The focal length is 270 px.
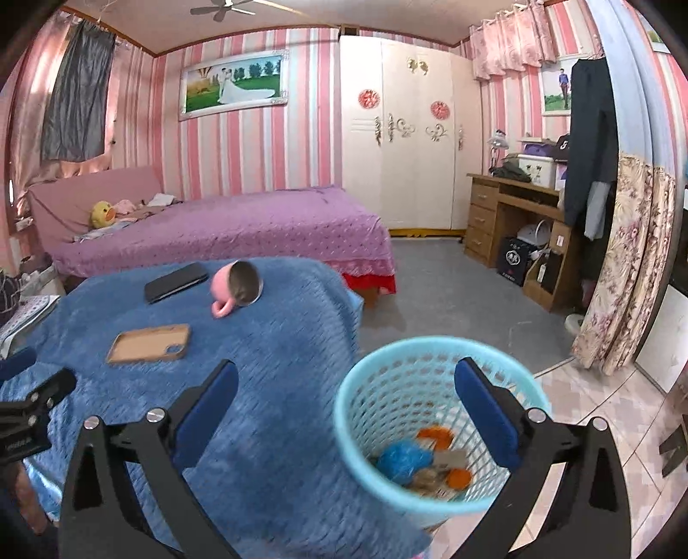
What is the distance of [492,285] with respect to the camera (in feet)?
5.362

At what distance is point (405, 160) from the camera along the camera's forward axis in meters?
2.350

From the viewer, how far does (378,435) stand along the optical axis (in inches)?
14.71

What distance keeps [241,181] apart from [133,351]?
114.01 inches

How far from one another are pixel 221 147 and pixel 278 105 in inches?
31.83

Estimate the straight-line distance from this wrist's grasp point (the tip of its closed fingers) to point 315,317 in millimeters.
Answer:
285

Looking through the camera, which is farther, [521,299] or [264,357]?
[521,299]

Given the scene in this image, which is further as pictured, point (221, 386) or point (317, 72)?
point (317, 72)

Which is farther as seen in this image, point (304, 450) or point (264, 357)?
point (264, 357)

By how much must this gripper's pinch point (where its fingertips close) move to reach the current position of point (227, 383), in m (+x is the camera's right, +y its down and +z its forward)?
(-0.050, 0.005, -0.032)

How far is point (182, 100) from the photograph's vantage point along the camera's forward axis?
84.43 inches

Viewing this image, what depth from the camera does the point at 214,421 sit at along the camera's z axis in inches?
3.17

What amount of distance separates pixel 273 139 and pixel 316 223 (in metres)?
2.133

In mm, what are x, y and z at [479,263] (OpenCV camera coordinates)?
(1123, -157, 2019)

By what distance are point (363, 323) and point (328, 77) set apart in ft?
9.137

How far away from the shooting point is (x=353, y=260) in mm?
1186

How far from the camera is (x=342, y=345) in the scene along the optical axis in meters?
0.424

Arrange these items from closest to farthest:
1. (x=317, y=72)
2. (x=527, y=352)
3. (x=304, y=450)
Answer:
1. (x=304, y=450)
2. (x=527, y=352)
3. (x=317, y=72)

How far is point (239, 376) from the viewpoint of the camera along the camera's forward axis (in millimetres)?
283

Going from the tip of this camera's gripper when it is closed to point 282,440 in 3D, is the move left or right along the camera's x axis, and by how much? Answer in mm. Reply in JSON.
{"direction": "left", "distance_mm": 60}

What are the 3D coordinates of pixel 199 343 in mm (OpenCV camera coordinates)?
(-212, 89, 338)

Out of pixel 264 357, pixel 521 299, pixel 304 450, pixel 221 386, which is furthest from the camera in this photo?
pixel 521 299

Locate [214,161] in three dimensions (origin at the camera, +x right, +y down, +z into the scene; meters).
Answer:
(-1.517, -1.403, 2.587)

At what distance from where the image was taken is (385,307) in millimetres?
1414

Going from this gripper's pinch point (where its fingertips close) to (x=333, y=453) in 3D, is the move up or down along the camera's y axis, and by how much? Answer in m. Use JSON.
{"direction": "down", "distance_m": 0.119}

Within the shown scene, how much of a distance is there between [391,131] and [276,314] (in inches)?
95.19

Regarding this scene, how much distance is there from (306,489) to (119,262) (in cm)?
142.7
